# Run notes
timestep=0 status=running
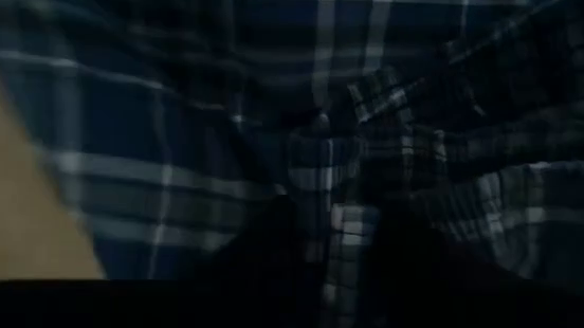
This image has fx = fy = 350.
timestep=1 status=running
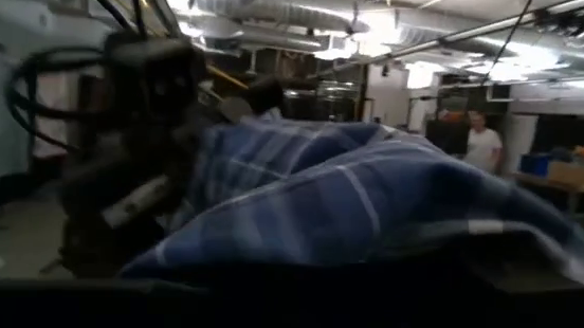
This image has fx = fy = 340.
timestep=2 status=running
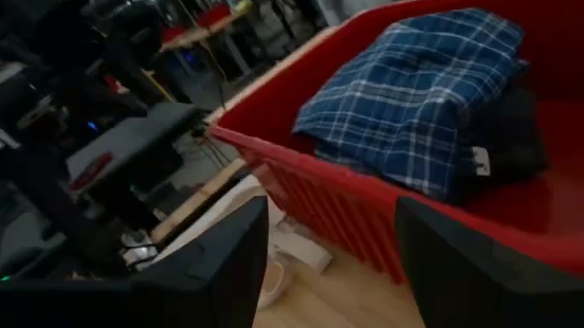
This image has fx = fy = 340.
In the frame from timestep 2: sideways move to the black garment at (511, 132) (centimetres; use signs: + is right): 25.8
